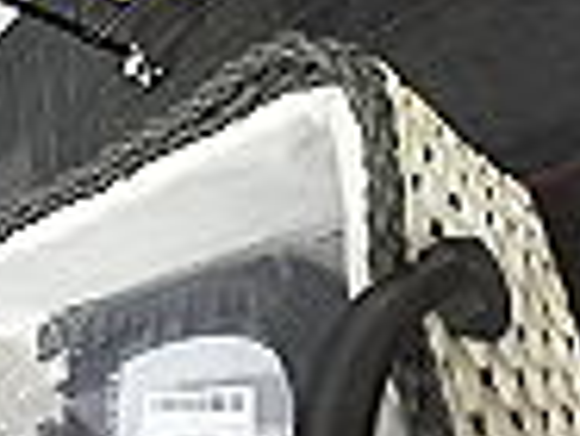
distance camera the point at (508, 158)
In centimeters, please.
Approx. 79.1 centimeters.
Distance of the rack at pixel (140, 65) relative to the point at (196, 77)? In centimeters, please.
Approx. 12.7 centimeters.
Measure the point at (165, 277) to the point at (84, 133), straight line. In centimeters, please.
Approx. 114.6 centimeters.
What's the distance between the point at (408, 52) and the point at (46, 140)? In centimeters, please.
Approx. 100.3 centimeters.
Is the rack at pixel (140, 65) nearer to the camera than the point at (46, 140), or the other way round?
The rack at pixel (140, 65).
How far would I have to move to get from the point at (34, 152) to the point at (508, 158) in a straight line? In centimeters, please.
Approx. 120.2 centimeters.
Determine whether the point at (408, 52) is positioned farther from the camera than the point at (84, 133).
No.
